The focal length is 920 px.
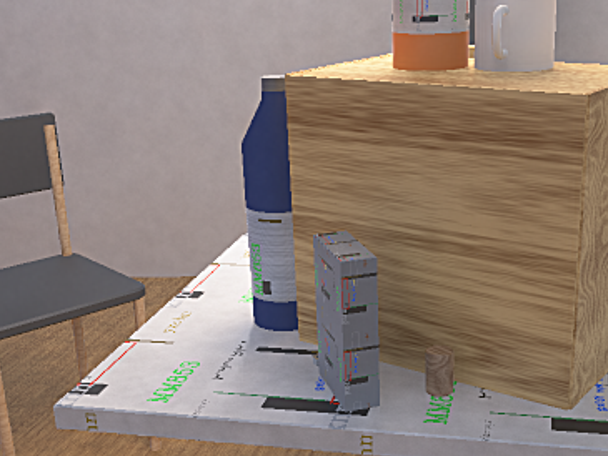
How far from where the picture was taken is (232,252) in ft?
4.886

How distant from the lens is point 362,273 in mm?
906

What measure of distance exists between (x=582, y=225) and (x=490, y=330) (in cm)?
15.7

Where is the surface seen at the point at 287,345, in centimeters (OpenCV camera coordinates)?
(-2.0, 14.3, 111.8)

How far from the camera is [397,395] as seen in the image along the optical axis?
97.5cm

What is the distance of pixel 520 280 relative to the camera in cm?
91.9

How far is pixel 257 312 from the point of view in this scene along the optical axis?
1.176m

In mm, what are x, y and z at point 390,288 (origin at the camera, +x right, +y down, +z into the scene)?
(97, 68, 1024)

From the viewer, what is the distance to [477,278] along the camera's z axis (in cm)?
95.0

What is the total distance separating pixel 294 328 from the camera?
116.1 cm

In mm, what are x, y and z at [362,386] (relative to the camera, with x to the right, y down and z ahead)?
(60, 164, 940)

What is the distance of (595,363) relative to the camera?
96.2cm

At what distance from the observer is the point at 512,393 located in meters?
0.958
